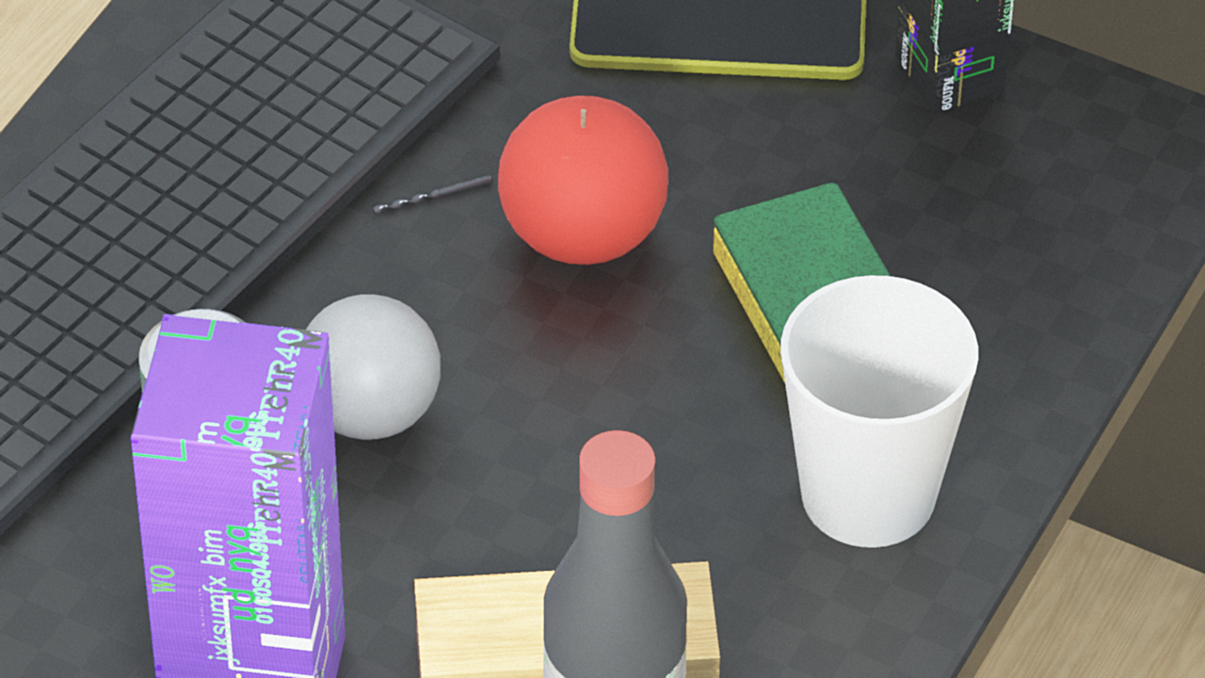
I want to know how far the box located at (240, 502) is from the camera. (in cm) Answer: 200 centimeters
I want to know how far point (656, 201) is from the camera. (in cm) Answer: 229 centimeters
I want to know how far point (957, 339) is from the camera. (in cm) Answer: 217 centimeters
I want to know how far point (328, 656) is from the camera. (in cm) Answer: 213 centimeters
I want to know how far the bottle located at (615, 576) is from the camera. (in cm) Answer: 198 centimeters
